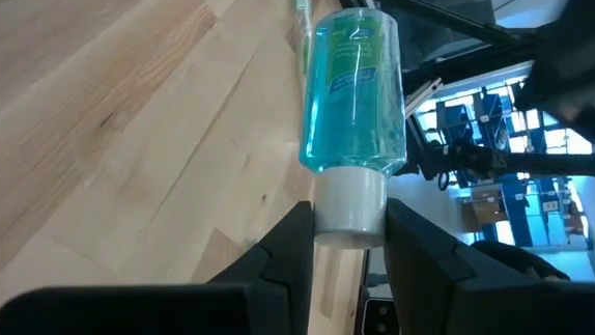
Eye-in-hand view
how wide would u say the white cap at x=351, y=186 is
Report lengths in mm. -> My estimate is 21 mm.
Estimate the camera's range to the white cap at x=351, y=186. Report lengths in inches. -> Estimated at 3.8 in.
